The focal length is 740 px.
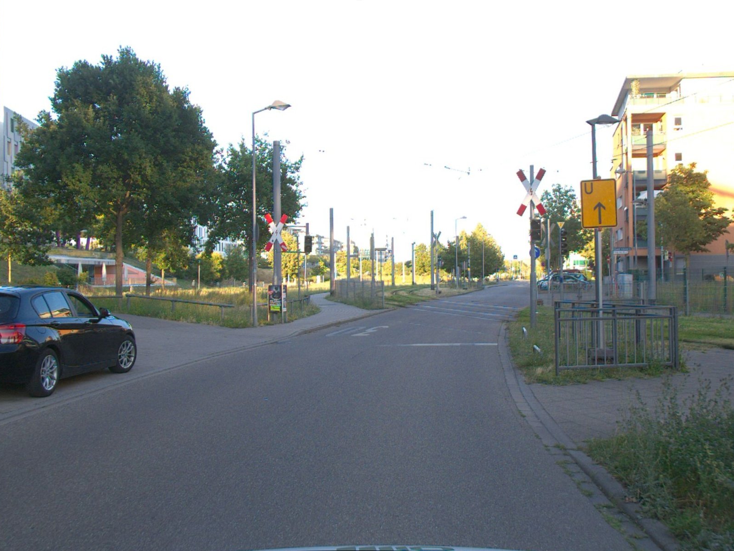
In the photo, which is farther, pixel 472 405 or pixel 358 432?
pixel 472 405

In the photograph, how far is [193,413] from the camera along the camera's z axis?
904 cm

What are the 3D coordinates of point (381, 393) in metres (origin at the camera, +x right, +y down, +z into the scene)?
(0.21, 1.58, 10.45)

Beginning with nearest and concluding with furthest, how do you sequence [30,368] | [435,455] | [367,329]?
[435,455]
[30,368]
[367,329]

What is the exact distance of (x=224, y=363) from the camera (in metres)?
15.0

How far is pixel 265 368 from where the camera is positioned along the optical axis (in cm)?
1378

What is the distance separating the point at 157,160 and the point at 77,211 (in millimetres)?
4016

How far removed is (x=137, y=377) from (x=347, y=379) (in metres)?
3.59

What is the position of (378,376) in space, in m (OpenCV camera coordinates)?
(0.19, 1.61, 12.41)

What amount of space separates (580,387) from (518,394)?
106 cm

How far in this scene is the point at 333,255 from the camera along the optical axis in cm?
5540

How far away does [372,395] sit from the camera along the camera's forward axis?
33.5 feet

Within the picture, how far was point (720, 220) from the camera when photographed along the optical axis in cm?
5658

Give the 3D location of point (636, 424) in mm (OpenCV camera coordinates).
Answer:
(1900, 1003, 5261)

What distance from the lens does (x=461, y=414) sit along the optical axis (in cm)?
888

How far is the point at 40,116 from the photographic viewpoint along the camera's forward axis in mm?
30542

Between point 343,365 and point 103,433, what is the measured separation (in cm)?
665

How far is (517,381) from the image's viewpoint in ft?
37.8

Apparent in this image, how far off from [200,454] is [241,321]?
1953 cm

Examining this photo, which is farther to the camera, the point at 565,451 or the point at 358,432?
the point at 358,432

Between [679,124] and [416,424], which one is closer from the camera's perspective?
[416,424]

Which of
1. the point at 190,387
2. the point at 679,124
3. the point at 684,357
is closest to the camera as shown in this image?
the point at 190,387

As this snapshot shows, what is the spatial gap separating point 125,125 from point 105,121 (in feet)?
4.00
